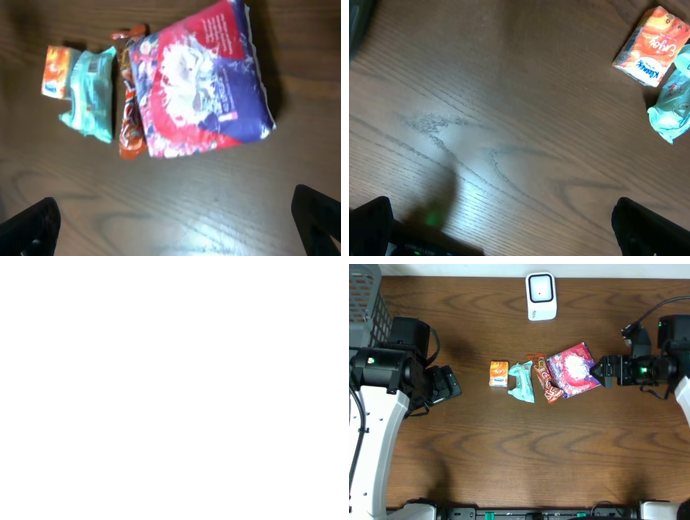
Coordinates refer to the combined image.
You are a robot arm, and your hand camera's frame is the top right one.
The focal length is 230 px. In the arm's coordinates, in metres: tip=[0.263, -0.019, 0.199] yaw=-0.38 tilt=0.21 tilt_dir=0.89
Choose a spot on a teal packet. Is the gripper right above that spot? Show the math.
Teal packet: pixel (684, 92)
Going straight down, the gripper lands at: (491, 111)
Gap right in the image ≈ 0.232 m
Gap up in the image ≈ 0.031 m
Image right, in the arm's axes = (cos(yaw), sin(yaw)) = (cos(-0.38), sin(-0.38)) = (0.929, -0.371)
Image up, in the arm's axes = (-sin(yaw), cos(yaw)) = (0.371, 0.929)
Move = gap right × image right + gap up × image up = 0.232 × (0.929, -0.371) + 0.031 × (0.371, 0.929) = (0.227, -0.057) m
Target = tip + move = (0.263, -0.019) + (0.227, -0.057) = (0.490, -0.076) m
Distance to move = √(0.227² + (-0.057)²) = 0.234 m
Lined up (within 0.02 m)? 0.234 ≥ 0.02, so no
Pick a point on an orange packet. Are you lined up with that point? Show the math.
Orange packet: pixel (652, 46)
Going straight down, the gripper lands at: (491, 111)
Gap right in the image ≈ 0.179 m
Gap up in the image ≈ 0.082 m
Image right, in the arm's axes = (cos(yaw), sin(yaw)) = (cos(-0.38), sin(-0.38)) = (0.929, -0.371)
Image up, in the arm's axes = (-sin(yaw), cos(yaw)) = (0.371, 0.929)
Move = gap right × image right + gap up × image up = 0.179 × (0.929, -0.371) + 0.082 × (0.371, 0.929) = (0.197, 0.010) m
Target = tip + move = (0.263, -0.019) + (0.197, 0.010) = (0.460, -0.009) m
Distance to move = √(0.197² + 0.010²) = 0.197 m
Lined up (within 0.02 m)? 0.197 ≥ 0.02, so no
